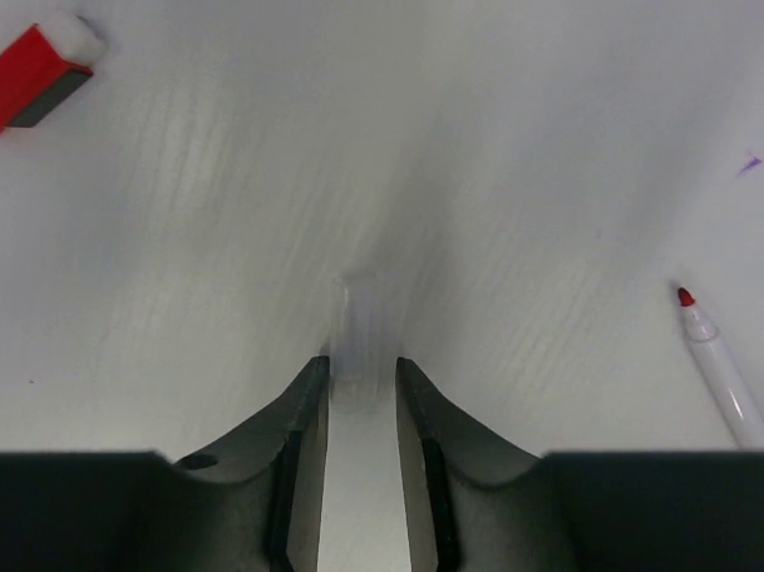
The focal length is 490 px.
What distance lies between the pen at (734, 400) and the tips of the gripper in millimetres? Tell me briefly.
Estimated at 118 millimetres.
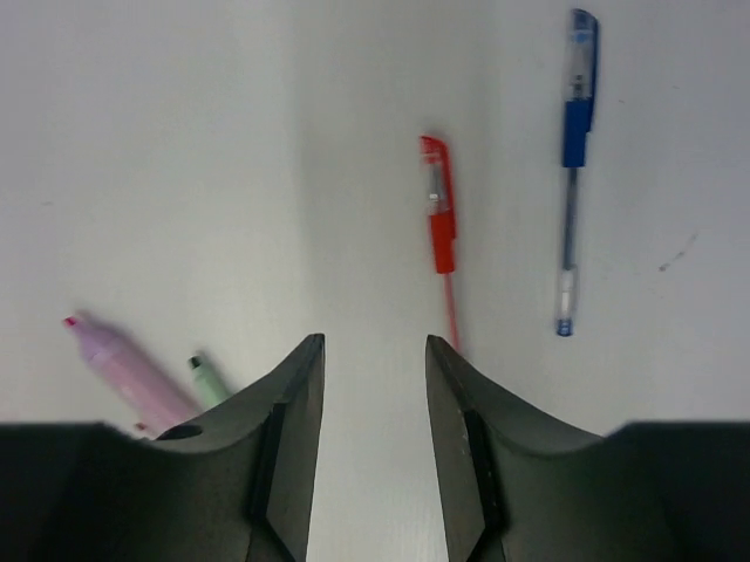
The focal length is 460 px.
What distance lies between the fat pink pen at (162, 406) and the tips of the gripper in millimetres? Tell me briefly.
Estimated at 168 millimetres.
